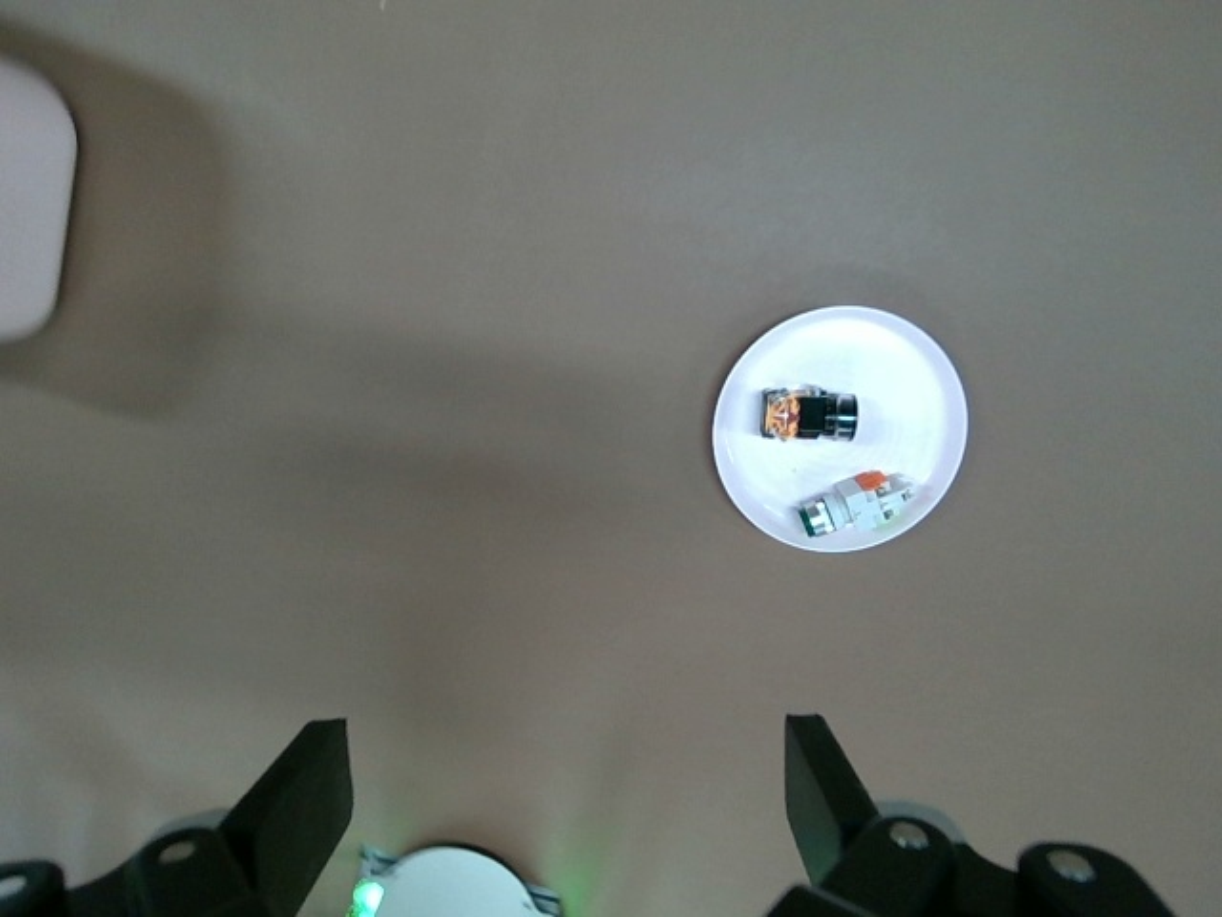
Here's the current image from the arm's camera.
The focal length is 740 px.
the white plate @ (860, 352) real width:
185 mm
